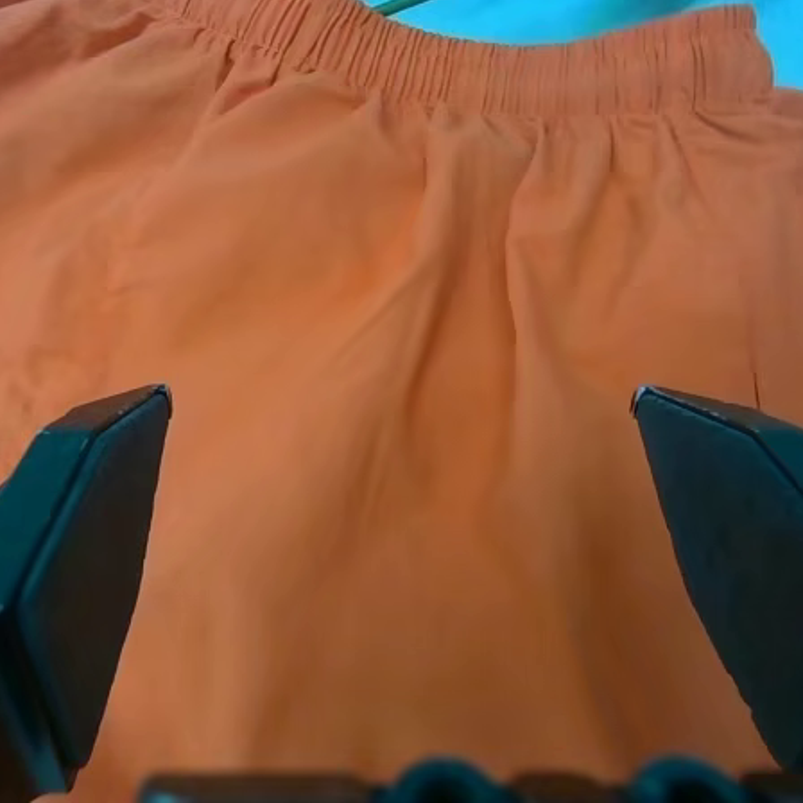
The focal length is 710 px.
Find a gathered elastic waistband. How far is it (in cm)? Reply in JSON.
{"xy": [701, 60], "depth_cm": 20.0}
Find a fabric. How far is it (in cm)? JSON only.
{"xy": [402, 257], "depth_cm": 19.5}
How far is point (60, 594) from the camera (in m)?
0.066
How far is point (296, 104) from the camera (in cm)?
22.6
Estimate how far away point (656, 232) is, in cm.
18.7
